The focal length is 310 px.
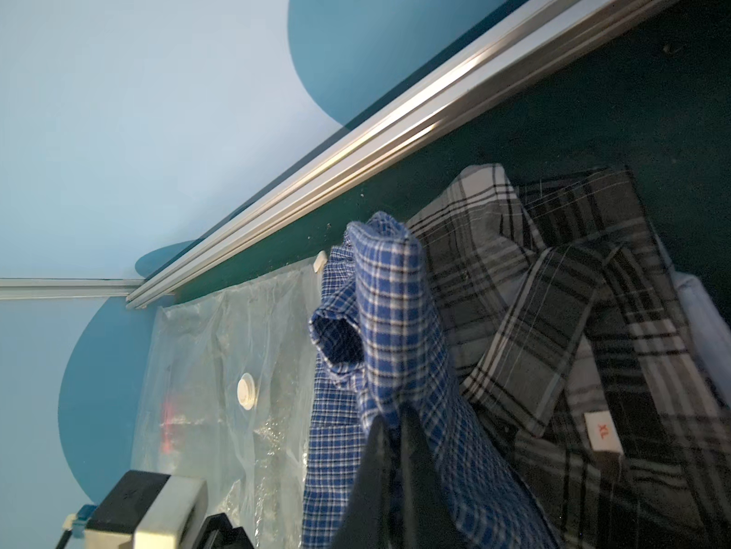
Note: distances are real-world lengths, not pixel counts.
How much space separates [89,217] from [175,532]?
461mm

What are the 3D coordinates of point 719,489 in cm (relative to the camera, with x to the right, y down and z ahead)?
(17.4, 9.8, 14.5)

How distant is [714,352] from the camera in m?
0.160

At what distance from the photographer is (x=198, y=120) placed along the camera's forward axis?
286mm

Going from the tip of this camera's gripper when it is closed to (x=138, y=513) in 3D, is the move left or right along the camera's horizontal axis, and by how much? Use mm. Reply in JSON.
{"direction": "left", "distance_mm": 122}

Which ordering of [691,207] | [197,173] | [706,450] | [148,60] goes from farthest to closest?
1. [197,173]
2. [148,60]
3. [691,207]
4. [706,450]

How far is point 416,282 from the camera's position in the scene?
100 mm

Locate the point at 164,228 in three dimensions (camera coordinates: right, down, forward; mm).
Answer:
(-331, -71, 520)

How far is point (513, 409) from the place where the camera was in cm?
20.3

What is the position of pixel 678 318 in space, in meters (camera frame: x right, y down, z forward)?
(0.174, 0.023, 0.163)

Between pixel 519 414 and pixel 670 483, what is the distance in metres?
0.076

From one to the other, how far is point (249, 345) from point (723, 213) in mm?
566

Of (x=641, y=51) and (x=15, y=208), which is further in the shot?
(x=15, y=208)

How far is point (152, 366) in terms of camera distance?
0.810 metres

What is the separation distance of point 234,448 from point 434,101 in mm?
582

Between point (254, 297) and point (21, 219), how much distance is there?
312 millimetres

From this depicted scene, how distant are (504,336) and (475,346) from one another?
0.082ft

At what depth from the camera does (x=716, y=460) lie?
0.147 m

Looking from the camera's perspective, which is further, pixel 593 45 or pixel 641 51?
pixel 641 51

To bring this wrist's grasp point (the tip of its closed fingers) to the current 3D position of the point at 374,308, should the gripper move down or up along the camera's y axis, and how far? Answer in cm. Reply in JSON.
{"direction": "up", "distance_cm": 3.9}

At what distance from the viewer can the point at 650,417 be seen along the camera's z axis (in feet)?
0.547

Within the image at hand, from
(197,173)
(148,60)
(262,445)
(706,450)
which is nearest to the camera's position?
(706,450)

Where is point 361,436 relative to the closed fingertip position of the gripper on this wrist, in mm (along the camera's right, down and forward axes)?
(-12, 57, 125)

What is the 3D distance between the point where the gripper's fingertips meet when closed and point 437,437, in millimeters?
26

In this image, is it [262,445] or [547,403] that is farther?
[262,445]

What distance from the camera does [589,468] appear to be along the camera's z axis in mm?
177

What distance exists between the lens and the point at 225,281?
630 mm
